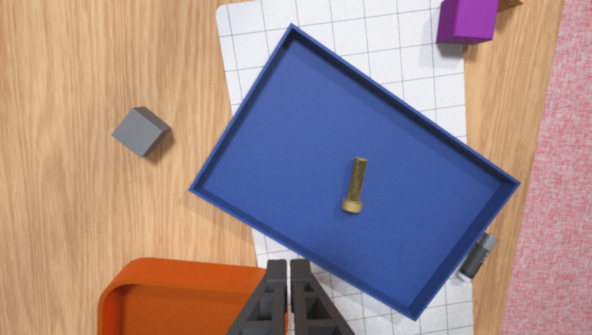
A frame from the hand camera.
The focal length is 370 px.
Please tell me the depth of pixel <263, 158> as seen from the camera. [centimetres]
Around 32.5 centimetres.

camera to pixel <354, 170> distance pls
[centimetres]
That's 32.2 centimetres.

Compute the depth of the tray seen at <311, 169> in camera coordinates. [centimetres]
Around 33.0 centimetres.

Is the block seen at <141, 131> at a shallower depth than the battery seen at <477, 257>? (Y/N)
Y

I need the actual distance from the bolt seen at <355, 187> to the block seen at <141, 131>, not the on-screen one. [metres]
Roughly 0.183 metres in a straight line.

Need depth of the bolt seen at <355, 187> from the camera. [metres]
I'd estimate 0.320 metres.

